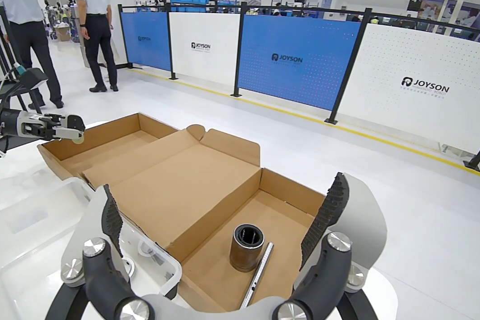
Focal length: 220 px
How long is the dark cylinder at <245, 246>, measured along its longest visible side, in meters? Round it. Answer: Approximately 0.08 m
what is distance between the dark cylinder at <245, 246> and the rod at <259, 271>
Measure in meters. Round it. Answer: Approximately 0.07 m
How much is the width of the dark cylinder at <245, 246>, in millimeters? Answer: Approximately 47 mm
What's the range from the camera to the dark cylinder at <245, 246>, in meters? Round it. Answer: Approximately 0.34 m
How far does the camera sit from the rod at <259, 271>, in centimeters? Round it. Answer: Approximately 37 cm
